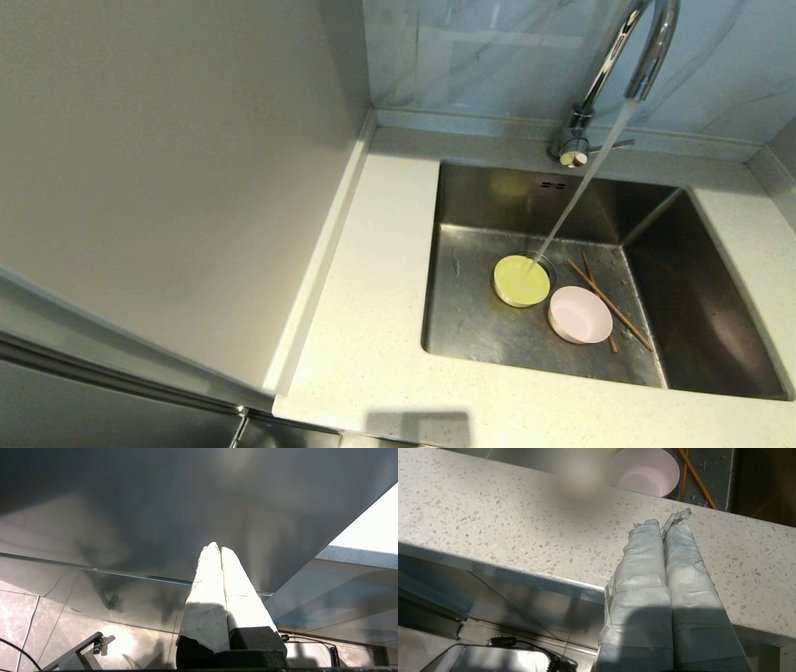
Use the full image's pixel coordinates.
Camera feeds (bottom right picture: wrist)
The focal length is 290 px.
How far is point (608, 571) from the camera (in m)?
0.230
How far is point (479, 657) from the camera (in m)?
0.749
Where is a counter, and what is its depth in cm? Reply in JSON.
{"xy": [479, 507], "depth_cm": 25.1}
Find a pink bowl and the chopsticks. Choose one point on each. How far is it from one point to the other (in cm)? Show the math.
Pink bowl: pixel (644, 469), depth: about 54.1 cm
Chopsticks: pixel (691, 469), depth: about 53.9 cm
Gap across the image: about 8.9 cm
Depth gap = 54.1 - 53.9 = 0.2 cm
Total distance = sqrt(gap across the image^2 + depth gap^2) = sqrt(8.9^2 + 0.2^2) = 8.9 cm
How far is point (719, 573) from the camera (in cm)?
22.9
